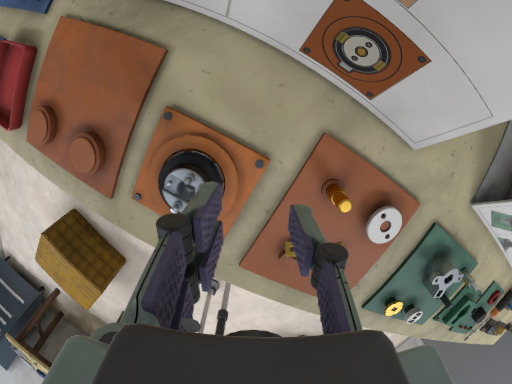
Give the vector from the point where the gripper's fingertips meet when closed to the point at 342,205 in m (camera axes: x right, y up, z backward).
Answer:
(0.067, 0.012, -0.039)

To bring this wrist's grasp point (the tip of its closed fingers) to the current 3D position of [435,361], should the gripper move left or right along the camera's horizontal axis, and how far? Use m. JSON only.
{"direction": "right", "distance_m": 0.037}

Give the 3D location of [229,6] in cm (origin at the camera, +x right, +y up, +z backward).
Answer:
(-2.0, 14.1, -13.6)

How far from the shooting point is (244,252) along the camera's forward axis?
238 millimetres

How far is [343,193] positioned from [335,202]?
1.1cm

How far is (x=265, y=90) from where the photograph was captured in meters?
0.181

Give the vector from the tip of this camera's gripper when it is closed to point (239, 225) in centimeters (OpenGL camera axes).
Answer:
(-1.6, -1.1, -9.6)

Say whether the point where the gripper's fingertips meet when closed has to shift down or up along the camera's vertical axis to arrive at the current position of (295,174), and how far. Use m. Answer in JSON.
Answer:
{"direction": "up", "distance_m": 0.038}

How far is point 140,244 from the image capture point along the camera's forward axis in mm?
1218

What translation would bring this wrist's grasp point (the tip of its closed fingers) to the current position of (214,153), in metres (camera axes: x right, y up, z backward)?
(-0.034, 0.054, -0.059)

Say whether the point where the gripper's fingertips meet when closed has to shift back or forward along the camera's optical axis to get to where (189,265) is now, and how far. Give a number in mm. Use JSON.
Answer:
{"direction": "back", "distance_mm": 28}

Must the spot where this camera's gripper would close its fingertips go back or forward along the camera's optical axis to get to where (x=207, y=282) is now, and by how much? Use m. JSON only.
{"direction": "back", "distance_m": 0.022}

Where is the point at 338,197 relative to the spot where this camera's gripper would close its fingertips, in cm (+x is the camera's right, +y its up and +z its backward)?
(6.6, 1.7, -4.6)

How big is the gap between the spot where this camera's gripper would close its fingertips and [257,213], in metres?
0.091

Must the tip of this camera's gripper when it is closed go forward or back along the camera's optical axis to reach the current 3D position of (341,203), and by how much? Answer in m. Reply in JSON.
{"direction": "forward", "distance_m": 0.039}

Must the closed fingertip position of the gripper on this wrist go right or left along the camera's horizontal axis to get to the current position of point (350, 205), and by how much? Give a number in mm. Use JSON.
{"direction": "right", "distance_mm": 74}

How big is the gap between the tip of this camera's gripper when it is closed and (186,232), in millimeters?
50

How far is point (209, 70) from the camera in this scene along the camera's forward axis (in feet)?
0.574

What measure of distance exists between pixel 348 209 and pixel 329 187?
0.033 m
